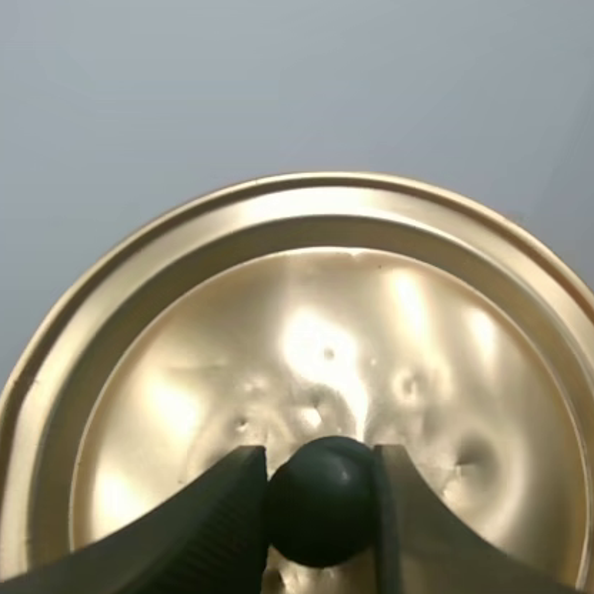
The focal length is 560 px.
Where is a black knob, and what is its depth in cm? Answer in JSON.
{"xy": [323, 503], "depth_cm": 11.7}
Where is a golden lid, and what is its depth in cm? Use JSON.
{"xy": [343, 333], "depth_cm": 15.1}
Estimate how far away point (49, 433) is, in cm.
13.8
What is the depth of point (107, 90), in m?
0.31
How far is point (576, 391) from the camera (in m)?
0.14
